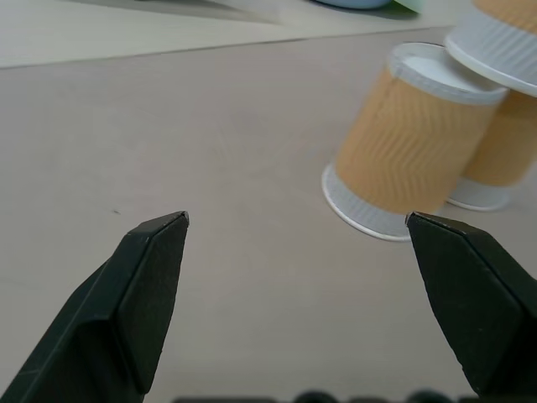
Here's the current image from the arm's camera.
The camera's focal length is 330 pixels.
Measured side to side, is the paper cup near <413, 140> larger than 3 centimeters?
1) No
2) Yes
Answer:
2
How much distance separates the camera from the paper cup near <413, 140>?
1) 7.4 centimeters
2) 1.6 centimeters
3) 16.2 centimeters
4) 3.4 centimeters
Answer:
3
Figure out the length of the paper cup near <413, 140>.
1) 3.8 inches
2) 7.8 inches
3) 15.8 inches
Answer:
1
